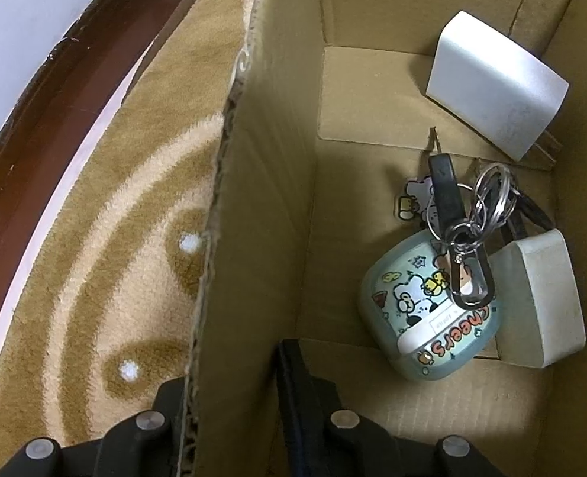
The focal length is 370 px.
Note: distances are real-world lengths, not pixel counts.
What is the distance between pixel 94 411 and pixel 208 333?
0.16 m

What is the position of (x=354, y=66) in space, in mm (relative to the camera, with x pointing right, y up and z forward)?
(37, 96, 188)

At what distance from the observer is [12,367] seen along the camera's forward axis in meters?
0.18

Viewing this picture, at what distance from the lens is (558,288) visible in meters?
0.11

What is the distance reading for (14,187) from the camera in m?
0.73

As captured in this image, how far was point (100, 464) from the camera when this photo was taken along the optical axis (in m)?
0.05

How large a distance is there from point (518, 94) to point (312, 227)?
0.11 metres

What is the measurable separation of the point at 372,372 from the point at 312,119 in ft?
0.37

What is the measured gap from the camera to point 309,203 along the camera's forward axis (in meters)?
0.16

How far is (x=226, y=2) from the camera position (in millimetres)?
248

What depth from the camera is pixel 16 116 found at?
69.7 cm

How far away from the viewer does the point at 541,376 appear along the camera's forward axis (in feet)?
0.45

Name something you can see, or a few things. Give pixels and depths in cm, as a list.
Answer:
- earbud case [428, 308]: 12.7 cm

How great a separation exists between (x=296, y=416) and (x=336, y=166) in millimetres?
123

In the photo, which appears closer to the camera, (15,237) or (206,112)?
(206,112)

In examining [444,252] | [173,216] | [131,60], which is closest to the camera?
[444,252]

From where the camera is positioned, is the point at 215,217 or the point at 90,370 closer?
the point at 215,217

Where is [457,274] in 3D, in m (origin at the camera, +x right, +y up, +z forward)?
(0.061, -0.012, 0.124)
